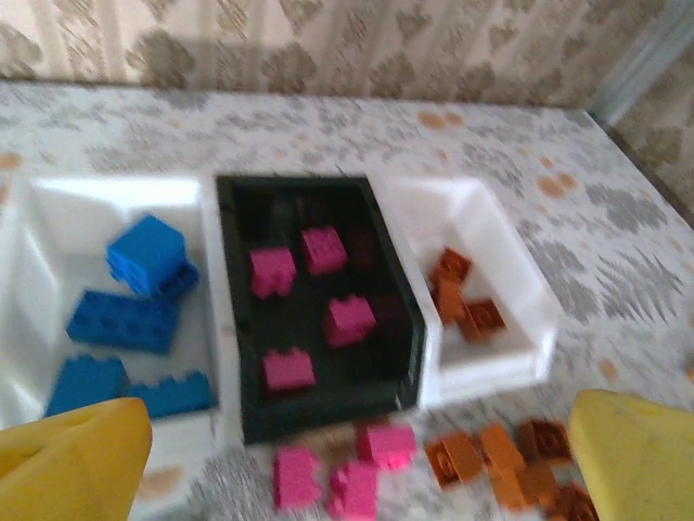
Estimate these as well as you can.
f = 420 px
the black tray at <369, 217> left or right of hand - Right
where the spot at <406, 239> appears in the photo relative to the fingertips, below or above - Above
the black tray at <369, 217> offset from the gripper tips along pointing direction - 23.9 centimetres
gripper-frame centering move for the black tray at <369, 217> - 1.2 centimetres to the right, 4.0 centimetres down
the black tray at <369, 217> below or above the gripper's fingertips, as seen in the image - Above
